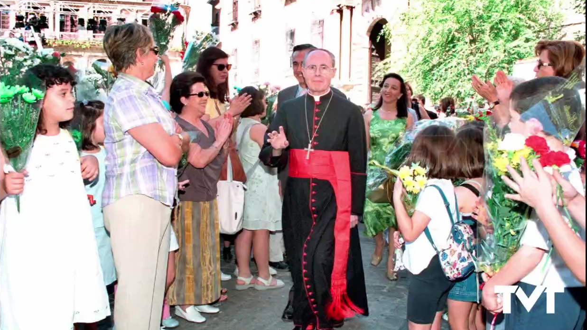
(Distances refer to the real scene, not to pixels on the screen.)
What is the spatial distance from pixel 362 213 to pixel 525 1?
13.1 m

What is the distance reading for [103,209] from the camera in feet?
11.7

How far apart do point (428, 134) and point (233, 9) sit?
32.6 meters

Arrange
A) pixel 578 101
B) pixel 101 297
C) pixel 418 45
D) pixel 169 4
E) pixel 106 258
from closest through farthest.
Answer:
pixel 578 101 → pixel 101 297 → pixel 106 258 → pixel 169 4 → pixel 418 45

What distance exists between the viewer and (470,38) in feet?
54.6

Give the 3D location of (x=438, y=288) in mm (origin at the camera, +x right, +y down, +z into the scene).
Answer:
(833, 714, 3552)

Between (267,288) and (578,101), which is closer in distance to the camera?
(578,101)

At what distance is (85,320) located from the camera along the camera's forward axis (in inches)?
135

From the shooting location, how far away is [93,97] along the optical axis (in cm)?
489

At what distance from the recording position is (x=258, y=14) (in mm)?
31083

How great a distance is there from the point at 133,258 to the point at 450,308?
6.18 feet

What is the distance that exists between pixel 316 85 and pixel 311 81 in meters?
0.06

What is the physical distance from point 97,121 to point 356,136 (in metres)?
1.89

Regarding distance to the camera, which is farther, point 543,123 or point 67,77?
point 67,77

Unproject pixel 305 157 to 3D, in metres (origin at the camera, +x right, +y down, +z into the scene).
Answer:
(0.09, -0.05, 4.61)

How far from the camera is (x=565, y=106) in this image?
2395 mm

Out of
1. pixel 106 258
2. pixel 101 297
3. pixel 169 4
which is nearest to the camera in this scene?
pixel 101 297

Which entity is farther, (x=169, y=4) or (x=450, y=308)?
(x=169, y=4)

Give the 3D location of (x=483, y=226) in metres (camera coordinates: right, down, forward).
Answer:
(0.90, 0.29, 2.93)

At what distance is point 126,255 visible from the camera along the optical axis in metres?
3.51

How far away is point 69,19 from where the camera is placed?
48.0 m

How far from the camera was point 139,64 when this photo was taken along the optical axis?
12.0 ft

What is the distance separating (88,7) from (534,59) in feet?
140
